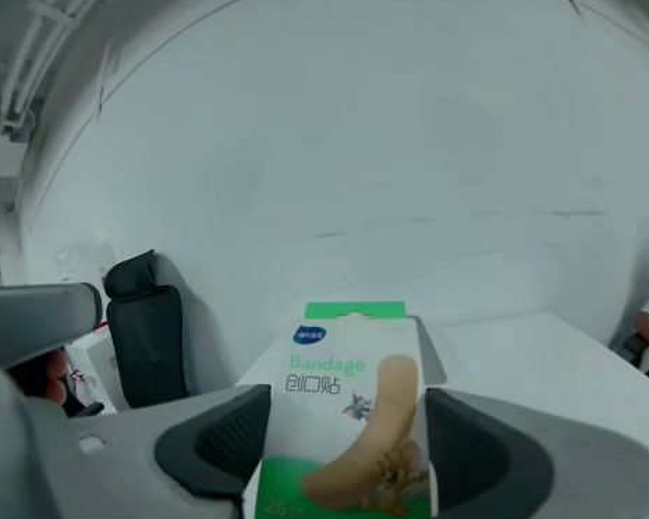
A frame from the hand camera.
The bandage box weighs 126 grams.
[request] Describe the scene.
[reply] A gripper with dark pads holds a white and green bandage box in front of a white table. Behind it is a plain white wall with some scuff marks, and a black office chair stands to the left. Part of a hand is visible at the left edge.
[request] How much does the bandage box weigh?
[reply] The bandage box weighs 126 grams.
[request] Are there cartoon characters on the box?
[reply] Yes, there are.
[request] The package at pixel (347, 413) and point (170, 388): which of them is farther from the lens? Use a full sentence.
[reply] Measured from the camera, the farther of the package at pixel (347, 413) and point (170, 388) is point (170, 388).
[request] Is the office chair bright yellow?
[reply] No, the office chair is black.
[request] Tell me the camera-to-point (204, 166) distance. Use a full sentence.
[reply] From the viewpoint of this photo, point (204, 166) is 66.0 centimetres away.
